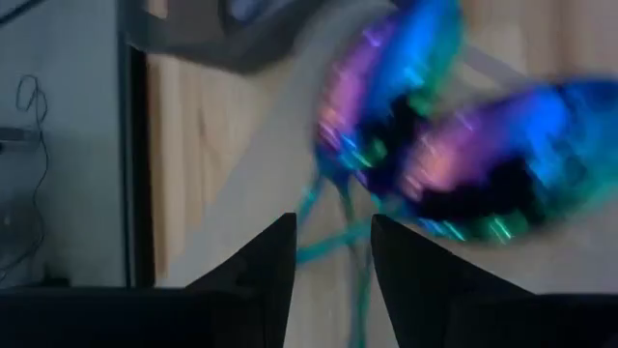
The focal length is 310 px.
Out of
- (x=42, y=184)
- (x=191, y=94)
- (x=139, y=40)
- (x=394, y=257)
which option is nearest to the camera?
(x=394, y=257)

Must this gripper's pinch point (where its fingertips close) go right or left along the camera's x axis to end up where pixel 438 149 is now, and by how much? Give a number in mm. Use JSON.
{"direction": "right", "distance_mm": 42}

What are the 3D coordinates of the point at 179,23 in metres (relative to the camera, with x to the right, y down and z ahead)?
(-0.090, -0.104, 0.211)

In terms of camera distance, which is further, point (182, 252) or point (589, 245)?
point (182, 252)

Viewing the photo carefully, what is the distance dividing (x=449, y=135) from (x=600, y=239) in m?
0.094

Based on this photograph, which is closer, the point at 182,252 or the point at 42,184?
the point at 182,252

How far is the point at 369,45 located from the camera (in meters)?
0.140

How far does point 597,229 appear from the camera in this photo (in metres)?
0.146

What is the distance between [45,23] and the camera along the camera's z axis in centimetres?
193.6

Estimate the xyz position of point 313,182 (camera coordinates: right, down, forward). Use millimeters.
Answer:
(1, 3, 214)

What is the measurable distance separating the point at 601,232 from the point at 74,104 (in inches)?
89.08

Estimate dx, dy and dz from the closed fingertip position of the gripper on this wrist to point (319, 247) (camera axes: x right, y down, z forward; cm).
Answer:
(-0.5, 2.8, 10.1)

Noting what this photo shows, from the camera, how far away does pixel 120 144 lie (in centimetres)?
28.4

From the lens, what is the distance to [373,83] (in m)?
0.137

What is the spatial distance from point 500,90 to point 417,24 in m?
0.066

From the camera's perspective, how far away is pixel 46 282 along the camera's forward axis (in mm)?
1838

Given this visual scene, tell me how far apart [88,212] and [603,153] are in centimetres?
209.0

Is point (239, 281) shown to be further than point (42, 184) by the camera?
No

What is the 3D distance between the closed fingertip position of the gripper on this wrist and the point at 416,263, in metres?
0.040

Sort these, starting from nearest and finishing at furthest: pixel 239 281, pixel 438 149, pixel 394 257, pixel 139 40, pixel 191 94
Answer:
pixel 239 281 < pixel 394 257 < pixel 438 149 < pixel 139 40 < pixel 191 94

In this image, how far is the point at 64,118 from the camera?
1.831 meters

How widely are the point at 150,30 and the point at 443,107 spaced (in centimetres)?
17.6

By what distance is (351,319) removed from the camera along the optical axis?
20.0 cm

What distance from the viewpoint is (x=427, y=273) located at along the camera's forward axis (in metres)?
0.068

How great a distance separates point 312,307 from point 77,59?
7.228ft

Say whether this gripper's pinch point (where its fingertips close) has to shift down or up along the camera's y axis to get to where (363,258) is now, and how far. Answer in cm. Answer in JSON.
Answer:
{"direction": "down", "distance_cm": 3.2}

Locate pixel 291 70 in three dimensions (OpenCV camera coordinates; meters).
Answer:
(-0.014, -0.076, 0.223)
